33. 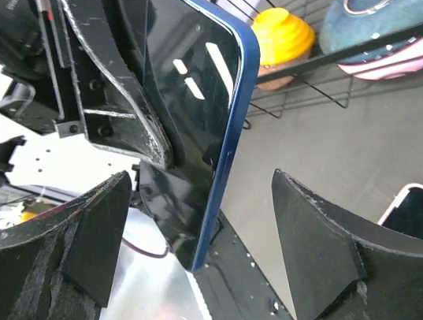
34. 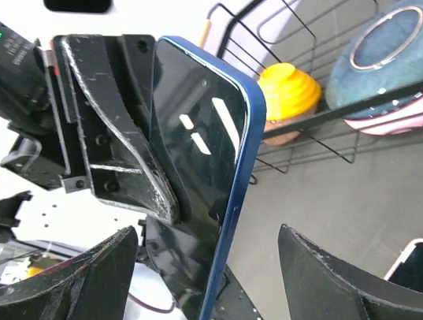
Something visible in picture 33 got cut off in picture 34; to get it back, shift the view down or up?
down
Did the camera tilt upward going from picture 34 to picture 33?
no
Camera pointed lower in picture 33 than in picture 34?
yes
